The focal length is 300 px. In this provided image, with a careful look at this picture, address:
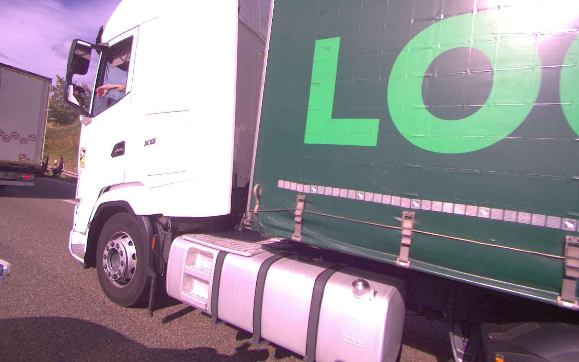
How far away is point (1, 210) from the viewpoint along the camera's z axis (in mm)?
7470

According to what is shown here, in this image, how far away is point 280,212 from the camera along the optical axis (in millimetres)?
2088

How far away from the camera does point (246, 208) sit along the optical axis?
257 centimetres

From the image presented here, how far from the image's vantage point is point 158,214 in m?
2.89

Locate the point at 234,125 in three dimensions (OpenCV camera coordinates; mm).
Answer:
(-453, -491, 2404)

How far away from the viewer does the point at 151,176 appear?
294 centimetres

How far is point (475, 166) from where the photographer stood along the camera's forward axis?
57.7 inches

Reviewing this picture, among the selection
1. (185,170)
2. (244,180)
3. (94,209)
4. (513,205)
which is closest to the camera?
(513,205)

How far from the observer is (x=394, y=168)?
1.77 meters

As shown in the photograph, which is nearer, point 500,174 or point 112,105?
point 500,174

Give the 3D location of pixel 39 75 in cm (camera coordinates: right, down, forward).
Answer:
(-790, -345, 937)

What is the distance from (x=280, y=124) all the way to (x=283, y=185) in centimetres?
42

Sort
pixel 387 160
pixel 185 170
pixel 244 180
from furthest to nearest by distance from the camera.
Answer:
pixel 244 180 → pixel 185 170 → pixel 387 160

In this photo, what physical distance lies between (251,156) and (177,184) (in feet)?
2.62

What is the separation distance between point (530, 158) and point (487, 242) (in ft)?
1.46

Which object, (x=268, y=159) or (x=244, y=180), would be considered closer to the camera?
(x=268, y=159)

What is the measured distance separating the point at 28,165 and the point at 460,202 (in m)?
12.0

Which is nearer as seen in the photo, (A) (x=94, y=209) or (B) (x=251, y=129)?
(B) (x=251, y=129)

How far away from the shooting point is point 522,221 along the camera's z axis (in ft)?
4.35

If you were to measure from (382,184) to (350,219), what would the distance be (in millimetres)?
281

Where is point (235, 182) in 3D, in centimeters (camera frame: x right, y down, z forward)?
(-44, -5, 238)

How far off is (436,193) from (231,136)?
1571 mm

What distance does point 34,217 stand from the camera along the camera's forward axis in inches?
283
